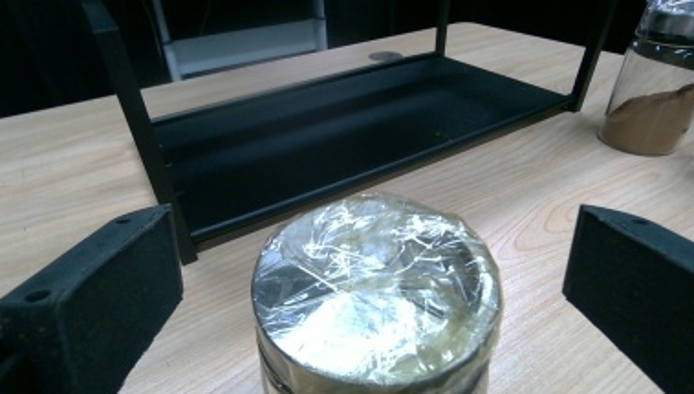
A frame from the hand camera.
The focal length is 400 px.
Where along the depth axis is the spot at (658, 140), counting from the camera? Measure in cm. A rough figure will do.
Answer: 27 cm
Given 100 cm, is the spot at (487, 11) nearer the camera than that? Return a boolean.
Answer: false
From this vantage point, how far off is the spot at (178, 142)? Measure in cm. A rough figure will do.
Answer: 29 cm
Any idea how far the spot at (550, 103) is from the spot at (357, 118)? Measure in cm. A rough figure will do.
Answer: 16 cm
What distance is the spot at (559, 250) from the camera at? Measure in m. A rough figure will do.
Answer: 0.20 m
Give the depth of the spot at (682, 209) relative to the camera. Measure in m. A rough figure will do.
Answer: 0.23 m
